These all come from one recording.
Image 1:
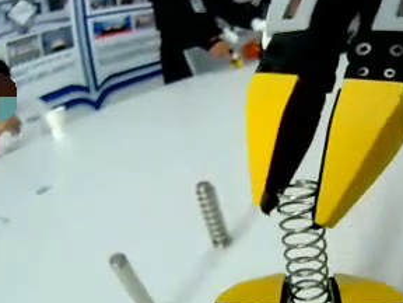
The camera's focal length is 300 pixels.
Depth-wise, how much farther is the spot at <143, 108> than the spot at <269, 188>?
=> about 82.7 centimeters
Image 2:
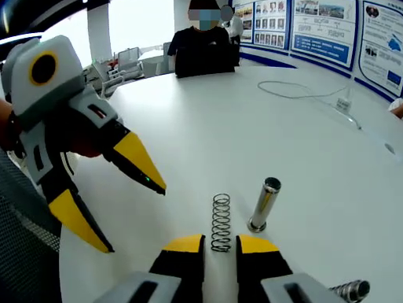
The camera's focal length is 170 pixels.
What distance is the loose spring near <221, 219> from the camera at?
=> about 13.6 centimeters
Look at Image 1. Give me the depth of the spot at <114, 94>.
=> about 242.0 centimeters
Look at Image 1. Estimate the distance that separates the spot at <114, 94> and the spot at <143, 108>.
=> about 163.8 centimeters
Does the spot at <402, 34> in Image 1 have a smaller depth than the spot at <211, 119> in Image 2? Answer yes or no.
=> yes
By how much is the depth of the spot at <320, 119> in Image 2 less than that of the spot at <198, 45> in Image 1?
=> 119.3 centimeters
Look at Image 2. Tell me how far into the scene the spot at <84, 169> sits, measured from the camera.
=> about 20.4 centimeters
